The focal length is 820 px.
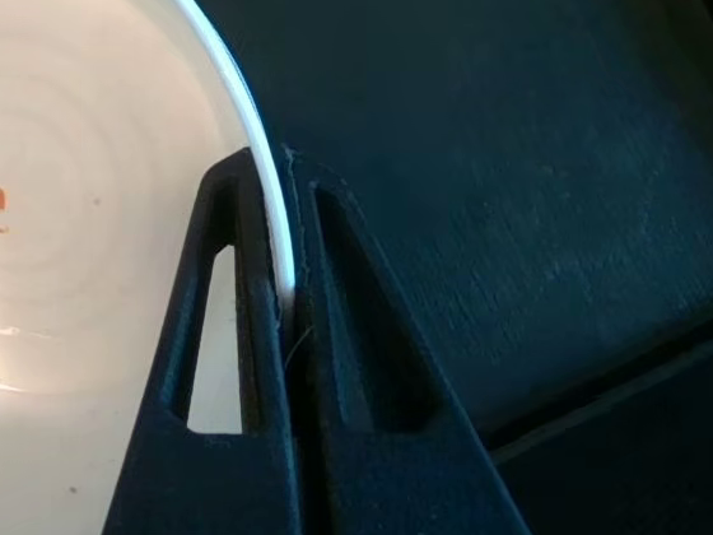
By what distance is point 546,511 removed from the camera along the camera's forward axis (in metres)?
0.288

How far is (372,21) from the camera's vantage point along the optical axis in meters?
0.268

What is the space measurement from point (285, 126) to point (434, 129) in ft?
0.158

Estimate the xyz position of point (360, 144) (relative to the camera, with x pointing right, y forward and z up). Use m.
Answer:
(0.001, 0.270, 0.040)

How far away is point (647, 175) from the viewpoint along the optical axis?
0.280m

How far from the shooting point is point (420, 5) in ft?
0.883

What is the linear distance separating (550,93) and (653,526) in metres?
0.144

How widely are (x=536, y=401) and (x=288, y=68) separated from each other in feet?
0.439

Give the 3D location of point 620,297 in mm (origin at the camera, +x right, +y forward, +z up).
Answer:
(82, 281, -9)

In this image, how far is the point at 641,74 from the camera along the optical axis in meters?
0.278

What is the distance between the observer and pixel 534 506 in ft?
0.941

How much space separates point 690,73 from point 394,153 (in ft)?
0.319

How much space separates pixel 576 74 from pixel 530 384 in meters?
0.100

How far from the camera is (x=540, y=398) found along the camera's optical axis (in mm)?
281

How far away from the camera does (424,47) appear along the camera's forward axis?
270mm

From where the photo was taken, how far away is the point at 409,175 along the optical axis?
0.892ft

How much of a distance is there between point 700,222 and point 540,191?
51 mm

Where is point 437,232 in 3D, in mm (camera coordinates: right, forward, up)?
(25, 274, 12)
